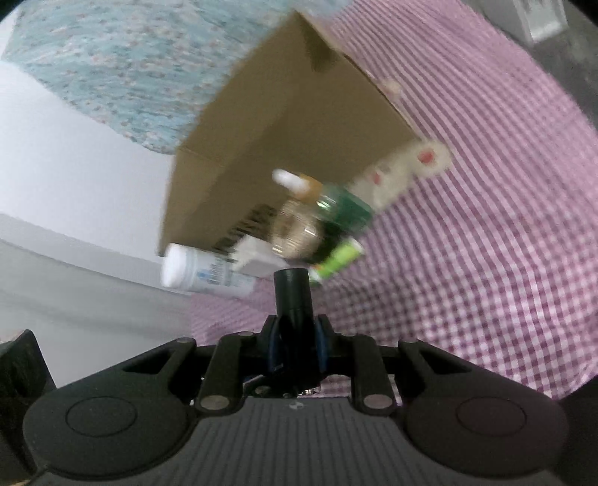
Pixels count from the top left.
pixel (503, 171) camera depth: 0.162 metres
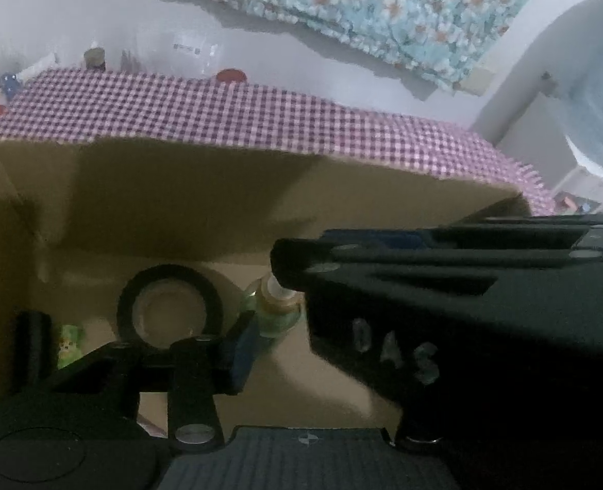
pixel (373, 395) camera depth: 0.241 metres
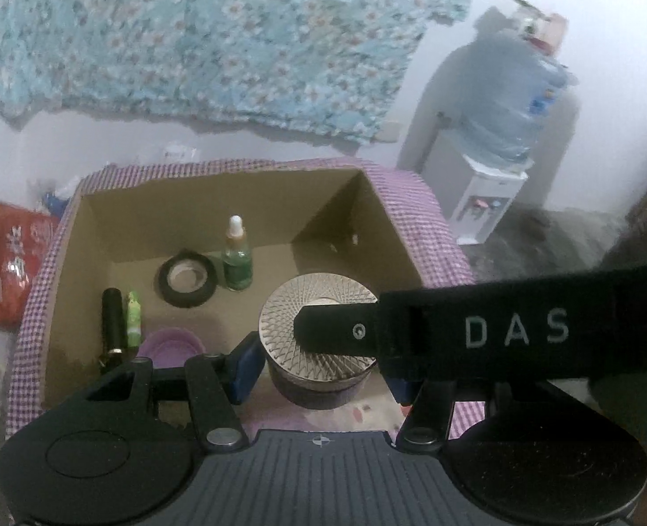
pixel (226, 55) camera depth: 0.700 metres
